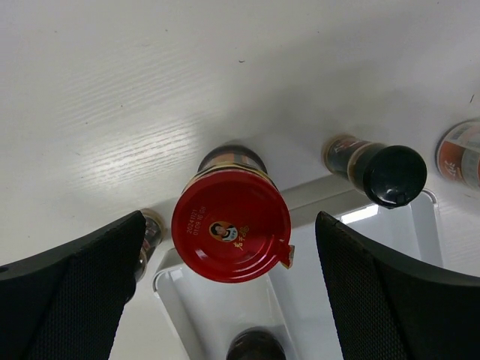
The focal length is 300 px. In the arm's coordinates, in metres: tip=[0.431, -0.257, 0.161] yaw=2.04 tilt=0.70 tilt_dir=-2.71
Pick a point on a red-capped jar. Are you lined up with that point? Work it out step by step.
Red-capped jar: pixel (230, 221)
Where the gripper would land if it went straight down: (228, 211)
Offset right in the image: about 0.001 m
Offset up in the image: about -0.006 m
Image right, in the arm's axes = (cos(yaw), sin(yaw)) = (cos(2.04), sin(2.04)) = (-0.452, 0.892)
Image up, in the arm's axes = (-sin(yaw), cos(yaw)) = (-0.892, -0.452)
Move = offset right * image right + offset up * image up = 0.001 * (-0.452, 0.892) + (-0.006) * (-0.892, -0.452) = (0.005, 0.004) m
Target = tip + move = (0.431, -0.257) + (0.005, 0.004) = (0.436, -0.253) m
Distance to move = sqrt(0.005^2 + 0.004^2) = 0.006 m
Lined up (within 0.02 m)? 0.006 < 0.02, so yes
